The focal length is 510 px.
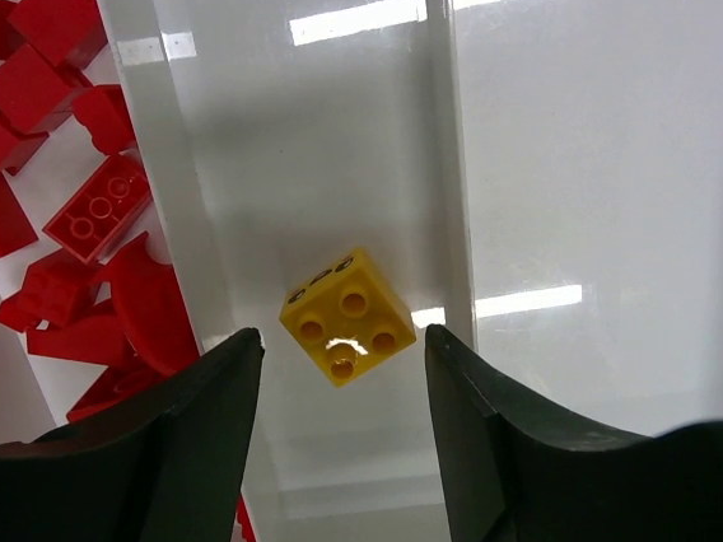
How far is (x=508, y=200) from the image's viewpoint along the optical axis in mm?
164

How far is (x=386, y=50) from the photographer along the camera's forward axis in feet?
0.483

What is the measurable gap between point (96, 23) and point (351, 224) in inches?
3.56

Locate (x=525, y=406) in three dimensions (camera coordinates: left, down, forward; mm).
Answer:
(-28, 23, 85)

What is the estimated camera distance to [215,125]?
155 millimetres

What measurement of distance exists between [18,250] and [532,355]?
0.180 meters

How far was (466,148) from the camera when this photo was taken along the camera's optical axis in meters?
0.158

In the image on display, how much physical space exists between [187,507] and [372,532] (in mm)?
138

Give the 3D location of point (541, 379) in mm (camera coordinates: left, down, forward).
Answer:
(-68, 41, 190)

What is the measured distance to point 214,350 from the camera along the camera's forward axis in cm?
12.1

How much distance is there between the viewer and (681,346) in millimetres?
185

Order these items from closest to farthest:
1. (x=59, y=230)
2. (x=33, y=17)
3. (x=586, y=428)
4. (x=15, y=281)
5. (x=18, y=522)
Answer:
1. (x=18, y=522)
2. (x=586, y=428)
3. (x=33, y=17)
4. (x=59, y=230)
5. (x=15, y=281)

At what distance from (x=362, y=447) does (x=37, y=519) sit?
0.159 metres

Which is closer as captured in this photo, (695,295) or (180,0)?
(180,0)

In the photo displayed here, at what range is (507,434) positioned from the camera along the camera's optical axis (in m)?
0.070

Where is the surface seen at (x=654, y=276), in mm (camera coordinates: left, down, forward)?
(-103, 2, 175)

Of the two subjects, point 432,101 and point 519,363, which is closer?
point 432,101

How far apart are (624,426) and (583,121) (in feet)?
0.400

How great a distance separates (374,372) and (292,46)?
11.4cm

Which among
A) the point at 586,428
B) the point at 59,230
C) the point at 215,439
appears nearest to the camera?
the point at 586,428

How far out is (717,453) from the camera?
3.3cm

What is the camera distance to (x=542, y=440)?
2.50 inches

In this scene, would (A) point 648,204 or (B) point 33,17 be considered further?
(A) point 648,204
